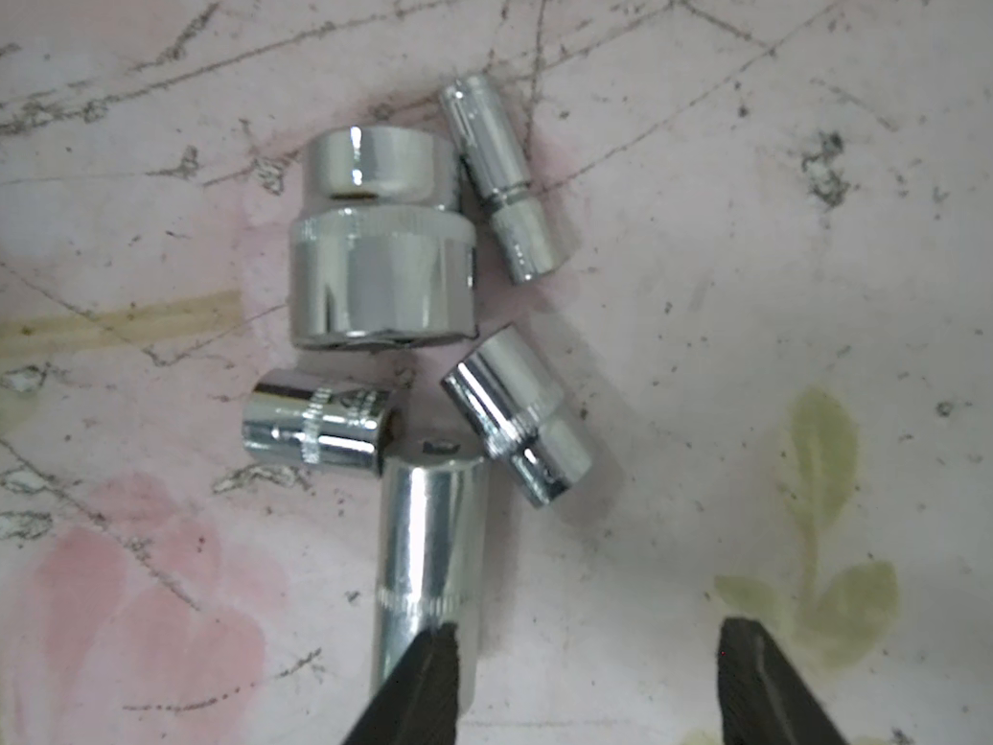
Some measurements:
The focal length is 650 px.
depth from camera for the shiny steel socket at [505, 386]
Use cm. Maybe 11.4 cm.
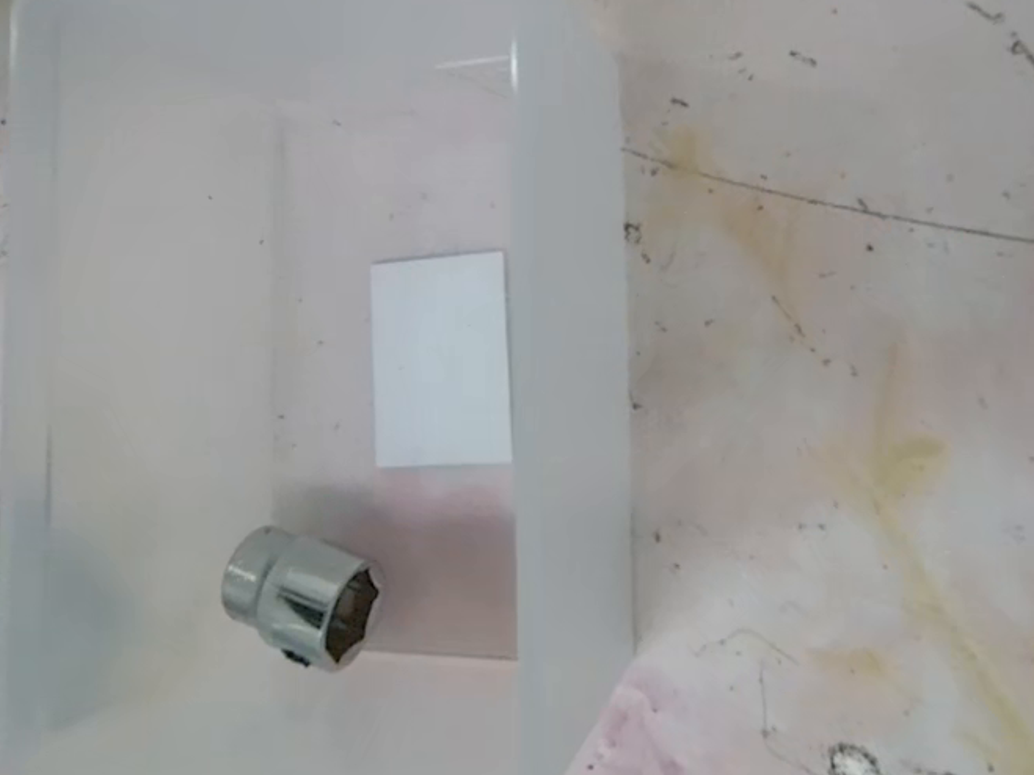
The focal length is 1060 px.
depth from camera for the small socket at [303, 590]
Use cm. Maybe 23.0 cm.
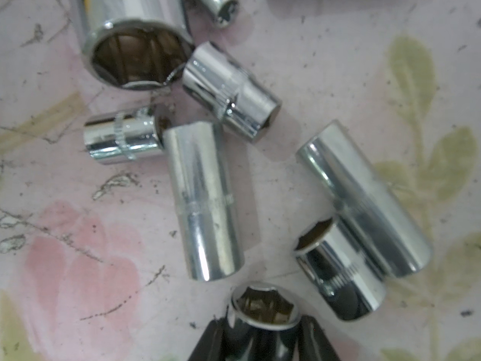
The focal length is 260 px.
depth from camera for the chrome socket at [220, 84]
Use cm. Maybe 7.7 cm.
